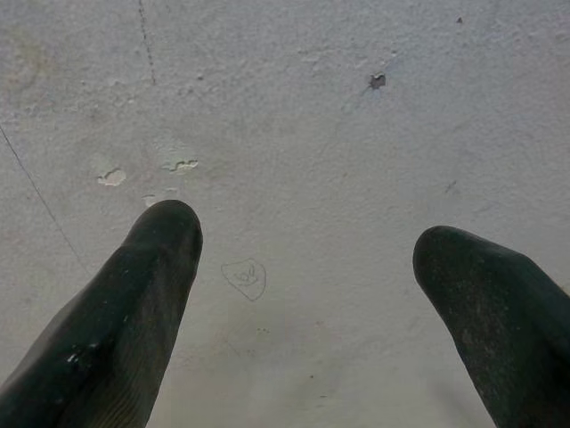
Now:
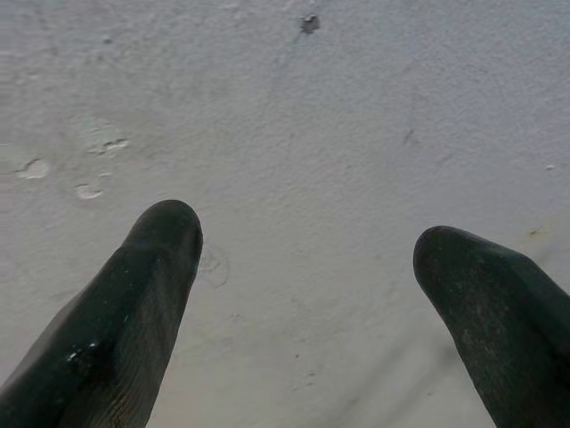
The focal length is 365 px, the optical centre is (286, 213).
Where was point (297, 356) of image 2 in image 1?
[311, 376]
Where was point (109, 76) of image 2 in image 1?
[195, 106]
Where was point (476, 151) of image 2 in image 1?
[513, 206]
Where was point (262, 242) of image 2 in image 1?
[299, 265]
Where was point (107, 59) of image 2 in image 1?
[196, 92]
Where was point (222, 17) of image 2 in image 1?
[301, 68]
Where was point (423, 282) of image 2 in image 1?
on the gripper
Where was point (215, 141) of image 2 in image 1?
[275, 171]
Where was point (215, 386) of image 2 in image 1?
[229, 394]
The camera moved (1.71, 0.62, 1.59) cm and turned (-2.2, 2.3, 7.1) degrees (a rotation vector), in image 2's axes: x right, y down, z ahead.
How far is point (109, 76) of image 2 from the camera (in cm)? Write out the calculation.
Same point in image 1: (195, 106)
Lens distortion: small
Without the rotation = (195, 106) rotated by (2.2, -2.3, -7.1) degrees = (164, 103)
Parallax in x = 164 - 109 = 55 px
Pixels from centre = 164 - 286 = -122 px
Depth = (focal length * move right - pixels from centre * move ahead) / parallax = (365 * 1.71 - (-122) * 1.59) / 55 = (624.15 - (-193.98)) / 55 = 818.13 / 55 = 14.9 cm
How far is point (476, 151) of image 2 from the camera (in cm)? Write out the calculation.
Same point in image 1: (513, 206)
Lens distortion: small
Without the rotation = (513, 206) rotated by (2.2, -2.3, -7.1) degrees = (490, 166)
Parallax in y = 166 - 151 = 15 px
Pixels from centre = 166 - 213 = -47 px
Depth = (focal length * move down - pixels from centre * move ahead) / parallax = (365 * 0.62 - (-47) * 1.59) / 15 = (226.3 - (-74.73)) / 15 = 301.03 / 15 = 20.1 cm
